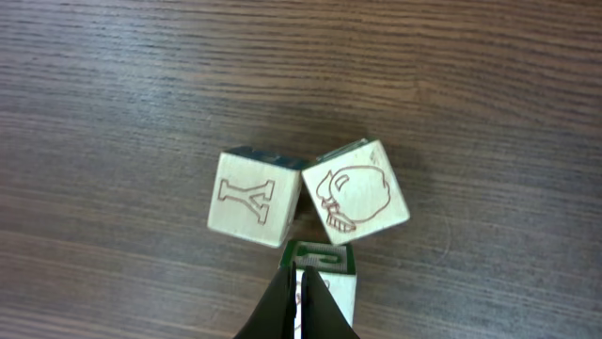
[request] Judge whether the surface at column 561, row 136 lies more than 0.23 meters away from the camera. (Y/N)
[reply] N
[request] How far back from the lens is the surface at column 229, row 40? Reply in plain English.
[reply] Roughly 0.13 meters.
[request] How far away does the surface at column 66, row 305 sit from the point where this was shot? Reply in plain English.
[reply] That's 0.17 meters.
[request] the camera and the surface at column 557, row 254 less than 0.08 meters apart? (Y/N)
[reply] N
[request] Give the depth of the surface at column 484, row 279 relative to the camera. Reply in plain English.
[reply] 0.13 meters or so.
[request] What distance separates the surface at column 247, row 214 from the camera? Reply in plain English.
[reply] It's 0.11 meters away.
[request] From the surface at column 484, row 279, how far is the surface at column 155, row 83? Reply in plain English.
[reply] It comes to 0.17 meters.
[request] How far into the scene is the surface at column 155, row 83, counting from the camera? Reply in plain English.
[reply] Maybe 0.14 meters.
